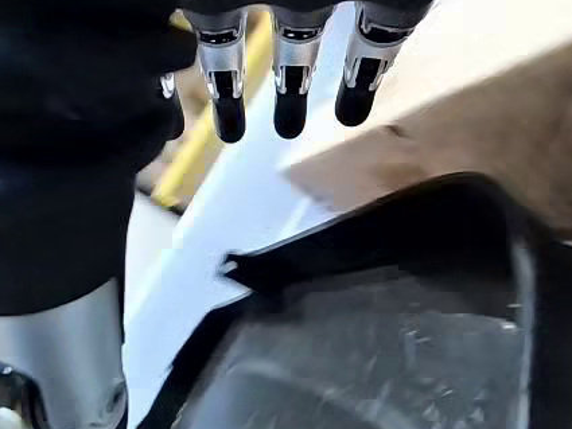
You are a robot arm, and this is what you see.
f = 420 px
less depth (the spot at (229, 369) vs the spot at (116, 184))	The spot at (116, 184)
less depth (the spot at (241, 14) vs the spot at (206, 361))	The spot at (241, 14)
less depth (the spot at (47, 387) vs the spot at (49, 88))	The spot at (49, 88)
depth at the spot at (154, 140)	7.5 cm
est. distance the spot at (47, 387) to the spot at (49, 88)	8.0 cm
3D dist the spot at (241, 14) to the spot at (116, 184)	7.5 cm
